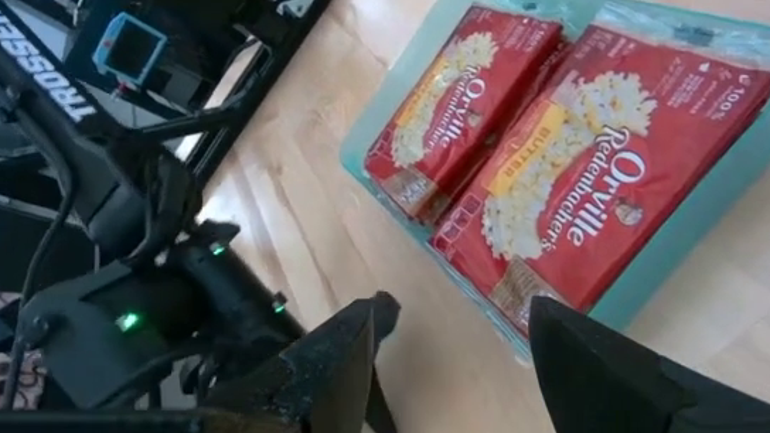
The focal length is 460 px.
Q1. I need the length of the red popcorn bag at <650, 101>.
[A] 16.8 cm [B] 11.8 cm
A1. [A] 16.8 cm

